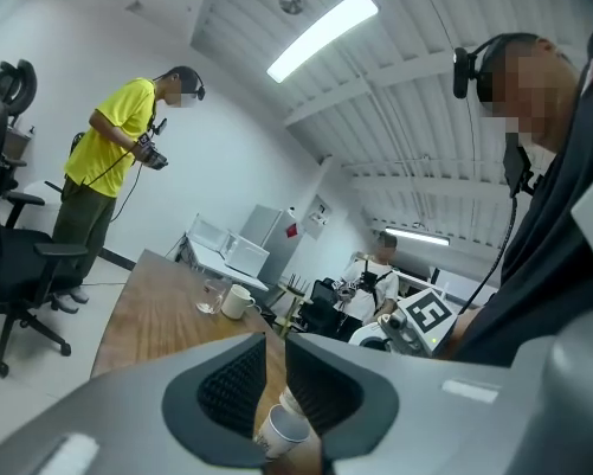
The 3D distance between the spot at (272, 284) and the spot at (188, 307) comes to 1.68 meters.
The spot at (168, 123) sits 1.51 meters from the camera.
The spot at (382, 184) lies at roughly 2.66 meters from the camera.
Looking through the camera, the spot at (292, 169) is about 2.60 meters away.
